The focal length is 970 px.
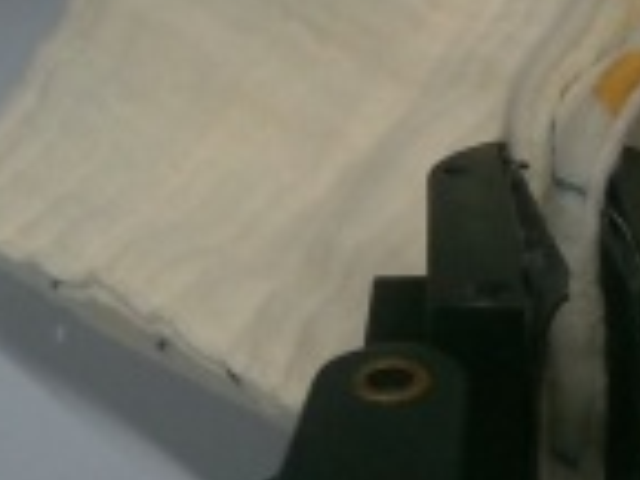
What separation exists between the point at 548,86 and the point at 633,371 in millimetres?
43

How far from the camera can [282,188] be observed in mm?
141

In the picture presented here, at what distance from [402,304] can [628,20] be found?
0.166 feet

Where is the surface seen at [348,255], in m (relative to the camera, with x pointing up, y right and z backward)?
(-0.002, 0.004, -0.125)

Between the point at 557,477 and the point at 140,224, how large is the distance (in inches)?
3.11

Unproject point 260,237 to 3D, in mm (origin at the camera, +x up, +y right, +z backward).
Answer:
(1, -8, -136)

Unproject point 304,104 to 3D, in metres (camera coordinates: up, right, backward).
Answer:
(0.021, -0.002, -0.148)

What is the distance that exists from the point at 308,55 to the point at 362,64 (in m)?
0.01

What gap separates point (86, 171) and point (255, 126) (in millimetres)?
29

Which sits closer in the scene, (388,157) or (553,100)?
(553,100)

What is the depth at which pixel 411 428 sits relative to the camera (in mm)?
66

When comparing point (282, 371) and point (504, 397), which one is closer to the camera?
point (504, 397)

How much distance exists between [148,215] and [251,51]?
0.106 ft

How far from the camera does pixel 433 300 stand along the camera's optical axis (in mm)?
77

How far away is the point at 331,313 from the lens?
11.9 cm

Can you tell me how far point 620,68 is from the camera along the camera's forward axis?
0.10 meters

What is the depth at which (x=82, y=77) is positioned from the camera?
171 millimetres

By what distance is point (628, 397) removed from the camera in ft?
0.26

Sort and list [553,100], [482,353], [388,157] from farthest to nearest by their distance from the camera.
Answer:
[388,157]
[553,100]
[482,353]

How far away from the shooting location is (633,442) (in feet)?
0.25

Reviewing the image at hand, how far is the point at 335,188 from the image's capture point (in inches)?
5.34

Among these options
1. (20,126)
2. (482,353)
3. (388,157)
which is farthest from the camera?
(20,126)
